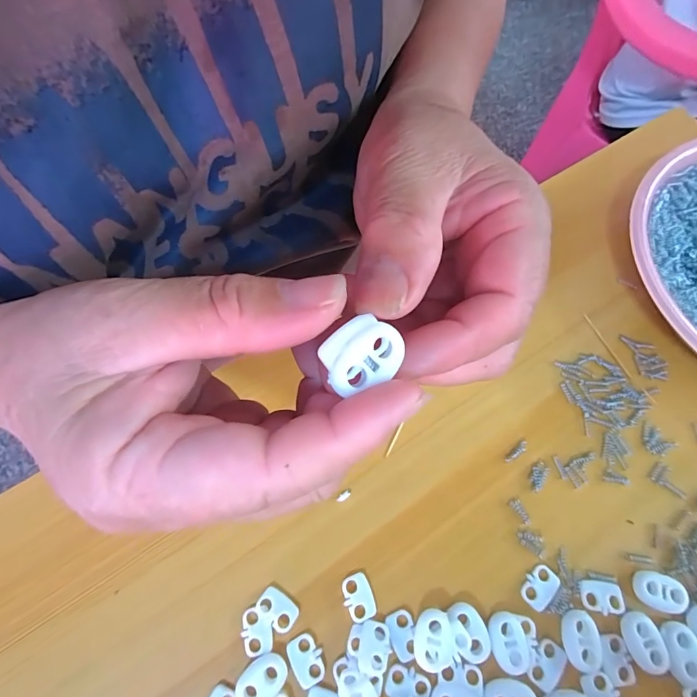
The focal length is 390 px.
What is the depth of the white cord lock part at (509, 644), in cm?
17.0
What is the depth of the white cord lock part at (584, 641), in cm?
17.0
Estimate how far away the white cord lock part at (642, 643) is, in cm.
16.9
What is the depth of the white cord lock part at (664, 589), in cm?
17.7
